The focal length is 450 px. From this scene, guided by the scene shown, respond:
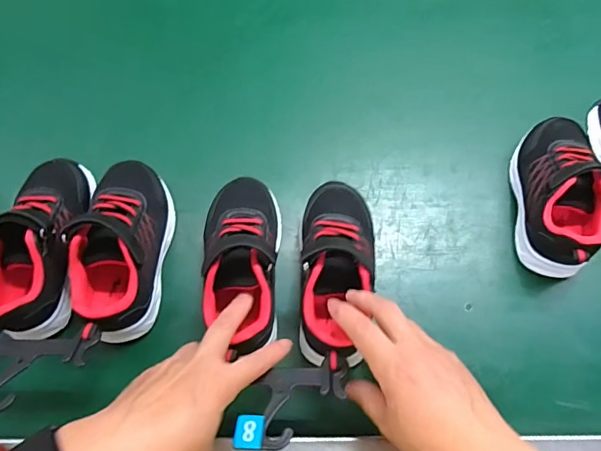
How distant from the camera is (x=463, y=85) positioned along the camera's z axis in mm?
547

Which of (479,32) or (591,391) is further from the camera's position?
(479,32)

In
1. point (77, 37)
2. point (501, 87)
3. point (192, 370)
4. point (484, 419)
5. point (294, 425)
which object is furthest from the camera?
point (77, 37)

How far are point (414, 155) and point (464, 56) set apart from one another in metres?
0.162

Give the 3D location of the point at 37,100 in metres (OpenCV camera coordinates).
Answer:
(-0.300, -0.144, 0.512)

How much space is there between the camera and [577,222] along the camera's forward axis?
0.436 metres

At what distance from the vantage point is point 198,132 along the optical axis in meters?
0.525

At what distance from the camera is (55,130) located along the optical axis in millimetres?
491

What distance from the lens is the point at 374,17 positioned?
23.63 inches

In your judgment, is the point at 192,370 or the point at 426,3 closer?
the point at 192,370

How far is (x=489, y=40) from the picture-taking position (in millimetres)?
566

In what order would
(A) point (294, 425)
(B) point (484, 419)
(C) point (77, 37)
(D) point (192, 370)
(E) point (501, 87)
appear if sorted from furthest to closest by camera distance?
(C) point (77, 37)
(E) point (501, 87)
(A) point (294, 425)
(D) point (192, 370)
(B) point (484, 419)

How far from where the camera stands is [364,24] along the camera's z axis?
59.6 centimetres

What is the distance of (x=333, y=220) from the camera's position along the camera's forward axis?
406 millimetres

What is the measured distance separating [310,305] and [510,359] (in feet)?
0.634

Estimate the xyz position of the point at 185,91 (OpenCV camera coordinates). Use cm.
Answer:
(-14.2, -16.6, 55.4)

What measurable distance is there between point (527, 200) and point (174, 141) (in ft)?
1.257

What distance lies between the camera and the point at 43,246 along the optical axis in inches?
14.73

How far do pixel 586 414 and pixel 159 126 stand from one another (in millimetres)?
518

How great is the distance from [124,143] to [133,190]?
9.9cm

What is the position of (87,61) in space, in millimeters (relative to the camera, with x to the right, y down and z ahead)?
(-268, -207, 563)

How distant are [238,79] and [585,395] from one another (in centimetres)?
49.6

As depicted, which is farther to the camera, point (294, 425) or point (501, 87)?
point (501, 87)
